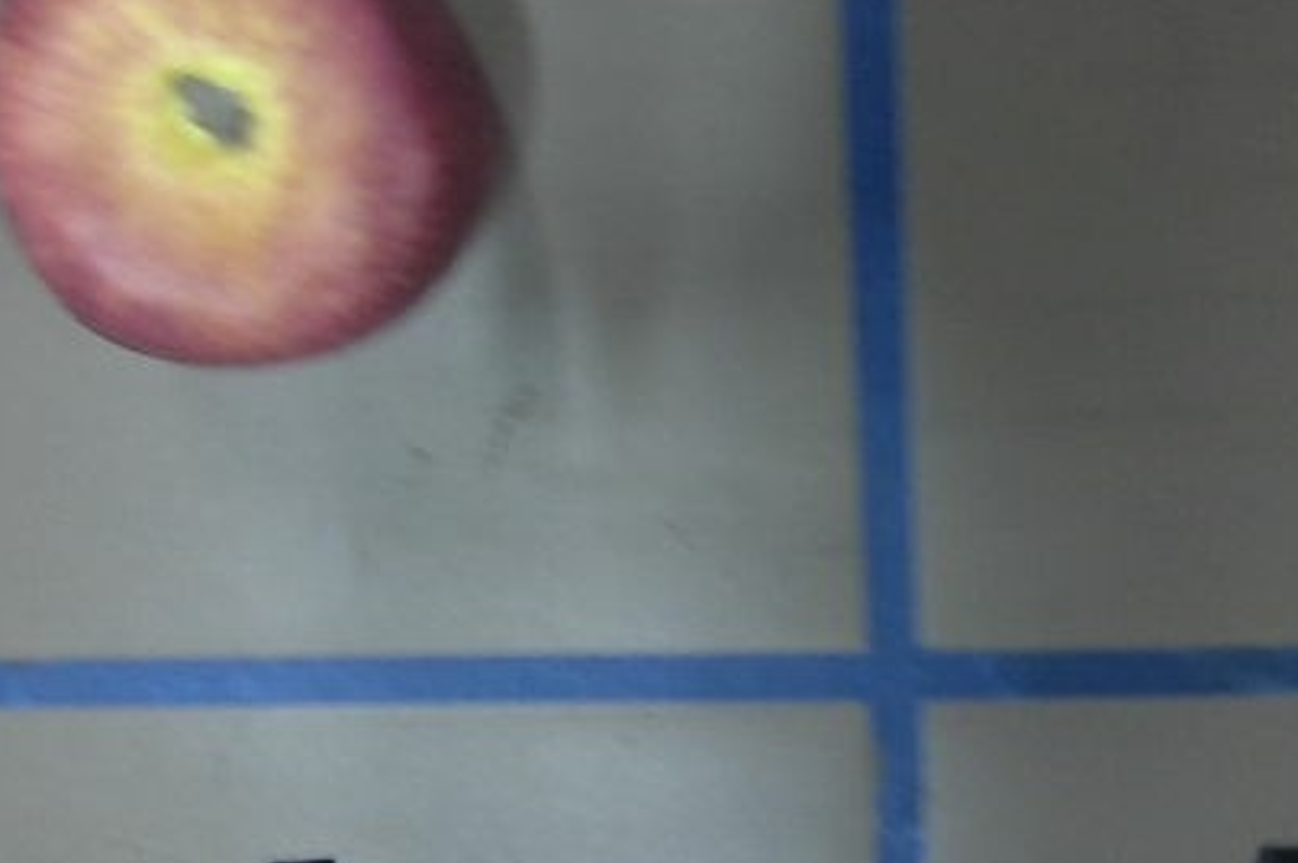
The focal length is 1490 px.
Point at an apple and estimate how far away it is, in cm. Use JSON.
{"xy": [236, 120], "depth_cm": 20.6}
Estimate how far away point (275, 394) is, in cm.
27.6
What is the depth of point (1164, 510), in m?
0.28
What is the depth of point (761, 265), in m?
0.27
